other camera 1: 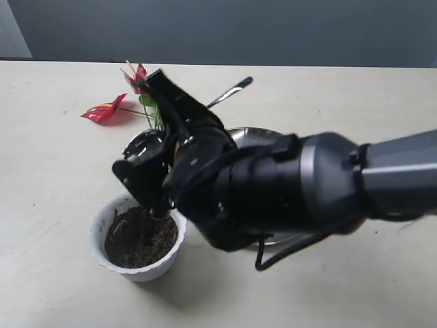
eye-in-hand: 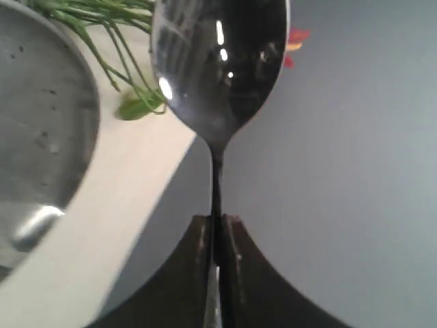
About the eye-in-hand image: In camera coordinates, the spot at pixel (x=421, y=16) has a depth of 768 mm.
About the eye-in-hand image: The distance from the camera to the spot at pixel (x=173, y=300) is 68 mm.
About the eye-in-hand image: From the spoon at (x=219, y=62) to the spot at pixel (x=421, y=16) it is 848 mm.
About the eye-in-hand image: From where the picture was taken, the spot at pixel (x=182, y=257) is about 87 mm away.
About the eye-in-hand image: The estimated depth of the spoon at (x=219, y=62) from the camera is 110 mm.
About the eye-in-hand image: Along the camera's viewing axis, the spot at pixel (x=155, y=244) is 861 mm out.
